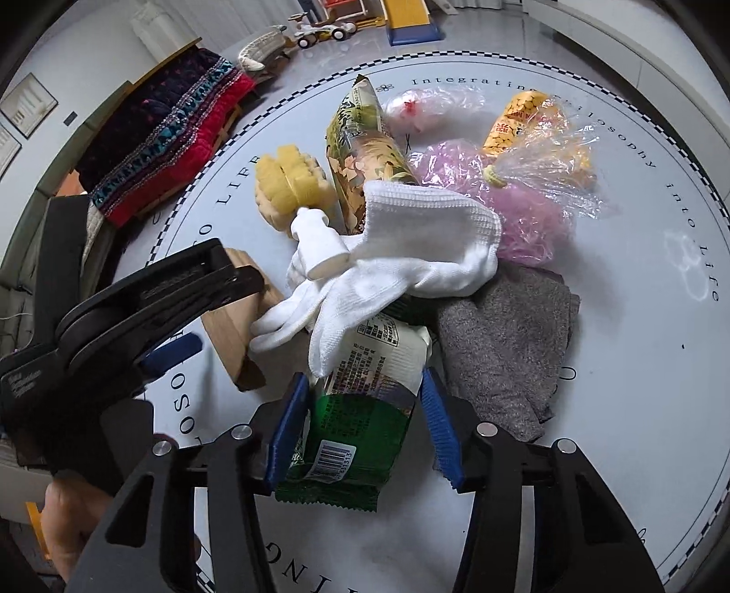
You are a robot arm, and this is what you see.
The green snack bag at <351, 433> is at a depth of 10.2 centimetres.
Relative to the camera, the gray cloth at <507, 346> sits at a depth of 11.7 centimetres.
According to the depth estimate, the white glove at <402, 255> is 12.6 centimetres from the camera.
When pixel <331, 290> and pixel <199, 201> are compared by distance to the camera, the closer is pixel <331, 290>.
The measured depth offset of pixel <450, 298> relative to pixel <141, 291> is 5.5 centimetres.
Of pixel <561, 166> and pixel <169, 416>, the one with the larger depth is pixel <169, 416>.
